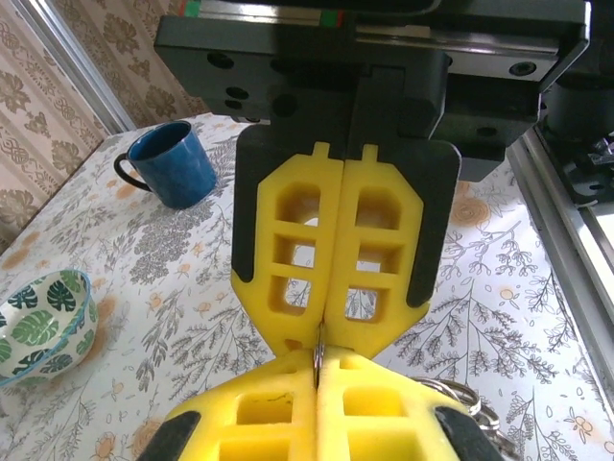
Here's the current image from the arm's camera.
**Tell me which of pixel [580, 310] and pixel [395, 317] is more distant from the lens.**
pixel [580, 310]

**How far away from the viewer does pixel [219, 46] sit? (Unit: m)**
0.088m

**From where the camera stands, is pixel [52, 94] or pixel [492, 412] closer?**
pixel [492, 412]

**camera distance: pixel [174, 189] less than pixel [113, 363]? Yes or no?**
no

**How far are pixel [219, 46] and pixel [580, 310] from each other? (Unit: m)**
0.294m

